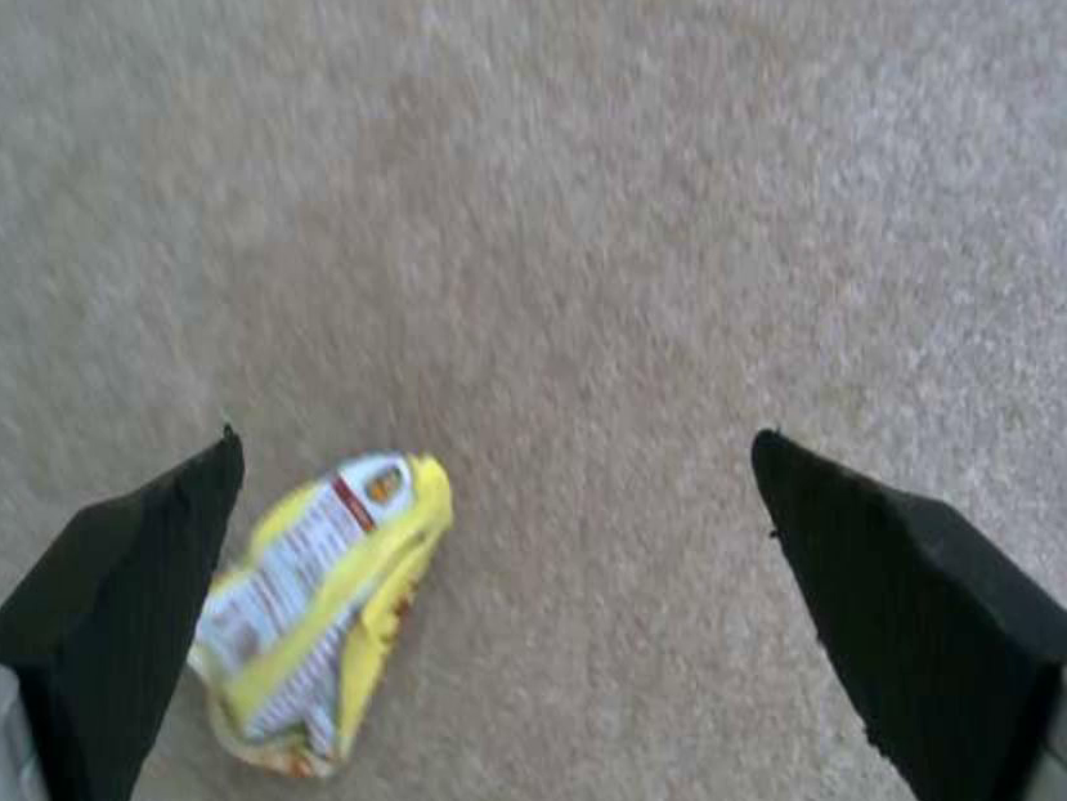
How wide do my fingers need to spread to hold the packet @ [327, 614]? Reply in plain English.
Around 5.8 cm across.

